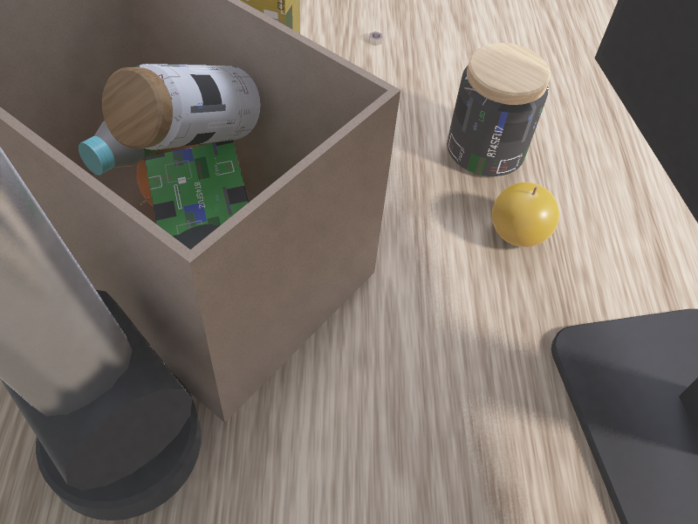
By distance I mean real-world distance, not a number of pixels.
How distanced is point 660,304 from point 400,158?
30.1 centimetres

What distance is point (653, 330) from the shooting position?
0.629 metres

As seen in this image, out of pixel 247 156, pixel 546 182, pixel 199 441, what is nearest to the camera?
pixel 199 441

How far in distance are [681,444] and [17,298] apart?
20.01 inches

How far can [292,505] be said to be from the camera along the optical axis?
529 mm

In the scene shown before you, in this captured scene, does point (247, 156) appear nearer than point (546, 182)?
Yes

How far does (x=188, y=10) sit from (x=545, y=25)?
0.529 meters

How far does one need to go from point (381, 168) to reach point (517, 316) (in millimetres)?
208

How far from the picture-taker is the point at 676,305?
0.660 m

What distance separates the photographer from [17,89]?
0.586 meters

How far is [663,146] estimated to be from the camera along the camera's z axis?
55.4 cm

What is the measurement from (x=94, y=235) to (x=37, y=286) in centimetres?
15.8

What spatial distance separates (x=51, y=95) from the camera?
618mm

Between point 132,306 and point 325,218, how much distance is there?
0.535 feet

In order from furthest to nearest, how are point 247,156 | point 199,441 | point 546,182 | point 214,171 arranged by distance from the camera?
point 546,182 → point 247,156 → point 214,171 → point 199,441

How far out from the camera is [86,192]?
42.8cm

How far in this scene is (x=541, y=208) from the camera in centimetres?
64.9

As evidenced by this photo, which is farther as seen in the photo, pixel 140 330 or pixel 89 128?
pixel 89 128

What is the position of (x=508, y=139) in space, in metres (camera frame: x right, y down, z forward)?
(0.160, -0.123, 0.696)

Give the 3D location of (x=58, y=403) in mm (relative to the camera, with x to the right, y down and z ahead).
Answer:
(-167, 81, 398)

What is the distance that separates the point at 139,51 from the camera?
0.673 meters

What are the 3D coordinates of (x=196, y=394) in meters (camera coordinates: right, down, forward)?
(-0.124, 0.108, 0.567)
